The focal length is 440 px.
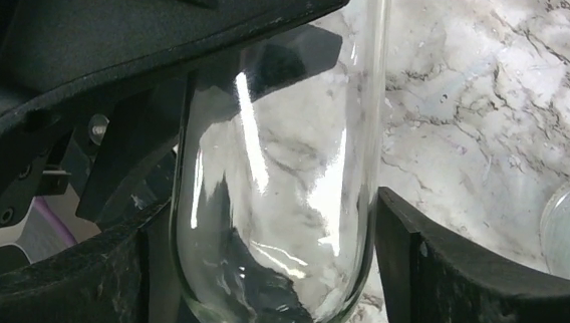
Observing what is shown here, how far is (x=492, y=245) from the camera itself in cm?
29.2

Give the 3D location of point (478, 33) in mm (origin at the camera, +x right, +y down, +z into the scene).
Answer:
(127, -84, 278)

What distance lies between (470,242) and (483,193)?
0.219 meters

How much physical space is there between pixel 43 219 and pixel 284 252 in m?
0.442

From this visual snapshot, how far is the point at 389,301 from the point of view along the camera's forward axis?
0.123 metres

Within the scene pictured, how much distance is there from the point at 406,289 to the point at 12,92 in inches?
3.94

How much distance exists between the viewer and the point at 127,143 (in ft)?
0.554

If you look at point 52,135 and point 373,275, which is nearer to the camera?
point 52,135

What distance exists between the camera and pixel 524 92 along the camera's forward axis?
27.1 centimetres

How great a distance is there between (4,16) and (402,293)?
0.114 meters

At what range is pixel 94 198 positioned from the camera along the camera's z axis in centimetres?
17.1

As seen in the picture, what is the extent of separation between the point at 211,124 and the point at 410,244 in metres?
0.061

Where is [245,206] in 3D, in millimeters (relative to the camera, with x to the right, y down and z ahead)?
(-11, 12, 123)

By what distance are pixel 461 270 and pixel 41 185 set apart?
14.5 cm

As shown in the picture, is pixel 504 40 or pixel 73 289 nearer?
pixel 73 289

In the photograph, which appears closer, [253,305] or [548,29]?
[253,305]

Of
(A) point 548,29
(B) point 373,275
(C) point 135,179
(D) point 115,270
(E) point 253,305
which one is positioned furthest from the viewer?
(B) point 373,275

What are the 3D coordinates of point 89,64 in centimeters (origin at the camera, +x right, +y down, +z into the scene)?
(-4.5, -2.3, 10.1)

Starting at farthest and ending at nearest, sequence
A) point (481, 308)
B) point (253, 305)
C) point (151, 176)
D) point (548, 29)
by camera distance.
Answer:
point (151, 176) > point (548, 29) > point (253, 305) > point (481, 308)

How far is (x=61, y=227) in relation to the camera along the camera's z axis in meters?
0.469

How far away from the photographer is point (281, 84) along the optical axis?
0.392ft

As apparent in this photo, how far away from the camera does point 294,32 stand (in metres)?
0.119

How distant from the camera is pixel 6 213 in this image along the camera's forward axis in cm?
14.0
